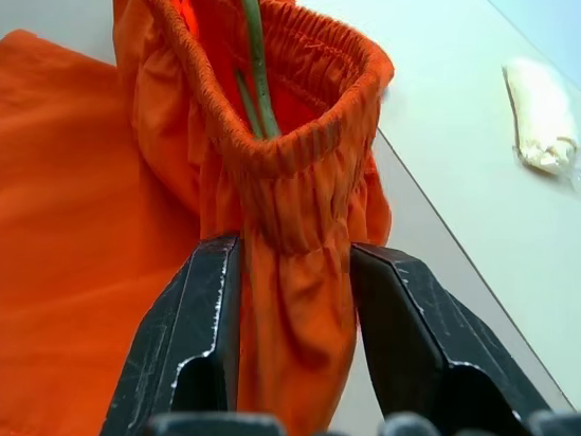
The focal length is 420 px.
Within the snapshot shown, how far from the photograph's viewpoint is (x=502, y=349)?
64mm

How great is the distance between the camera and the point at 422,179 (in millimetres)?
362

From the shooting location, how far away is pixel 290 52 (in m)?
0.119

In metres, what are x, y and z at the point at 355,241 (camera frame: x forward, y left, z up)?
(0.106, -0.016, -0.006)

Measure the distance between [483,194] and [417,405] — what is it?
13.88 inches

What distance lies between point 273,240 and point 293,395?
35 mm

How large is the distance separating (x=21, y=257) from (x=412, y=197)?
0.900 ft

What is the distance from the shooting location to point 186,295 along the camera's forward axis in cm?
6.7

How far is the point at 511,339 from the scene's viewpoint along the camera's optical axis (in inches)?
11.63

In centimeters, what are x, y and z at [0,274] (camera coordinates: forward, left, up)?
(17.9, 12.9, -2.5)

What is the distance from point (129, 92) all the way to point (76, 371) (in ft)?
0.417

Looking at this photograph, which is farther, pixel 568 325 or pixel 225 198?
pixel 568 325

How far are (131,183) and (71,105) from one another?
0.061m

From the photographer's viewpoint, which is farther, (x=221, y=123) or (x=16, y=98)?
(x=16, y=98)

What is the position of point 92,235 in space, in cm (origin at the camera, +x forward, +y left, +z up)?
(20.7, 10.0, -0.9)

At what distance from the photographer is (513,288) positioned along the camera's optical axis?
1.066 feet

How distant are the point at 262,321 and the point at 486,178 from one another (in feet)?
1.191

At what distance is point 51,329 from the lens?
0.572ft

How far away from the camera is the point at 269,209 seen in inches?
3.46

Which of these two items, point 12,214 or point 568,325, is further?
point 568,325

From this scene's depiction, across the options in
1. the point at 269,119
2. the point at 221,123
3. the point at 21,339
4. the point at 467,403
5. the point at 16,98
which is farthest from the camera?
the point at 16,98

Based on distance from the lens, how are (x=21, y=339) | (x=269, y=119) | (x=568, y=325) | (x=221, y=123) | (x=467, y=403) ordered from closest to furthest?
1. (x=467, y=403)
2. (x=221, y=123)
3. (x=269, y=119)
4. (x=21, y=339)
5. (x=568, y=325)

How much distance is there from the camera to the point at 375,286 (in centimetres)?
8.2
